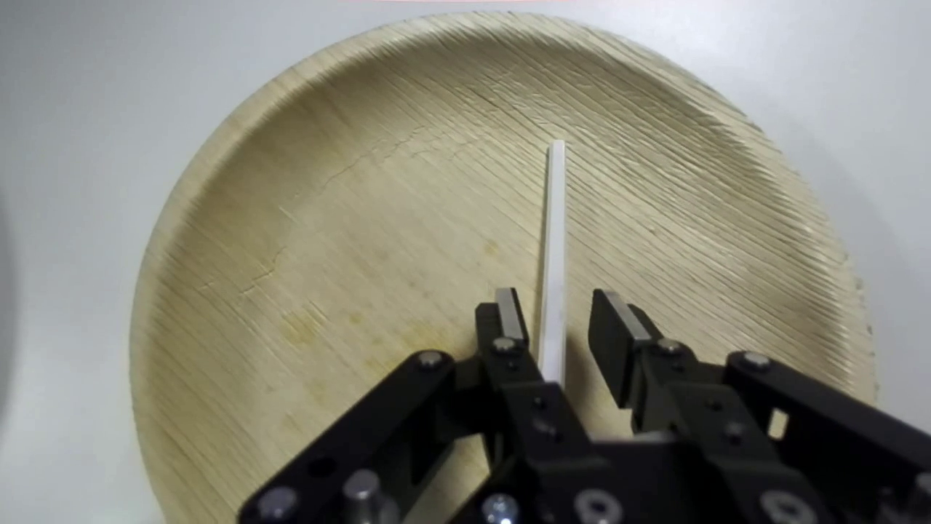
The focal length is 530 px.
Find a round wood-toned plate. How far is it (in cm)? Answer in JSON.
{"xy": [350, 223], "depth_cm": 20.1}
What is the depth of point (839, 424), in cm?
10.6
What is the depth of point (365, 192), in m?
0.200
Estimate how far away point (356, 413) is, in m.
0.102
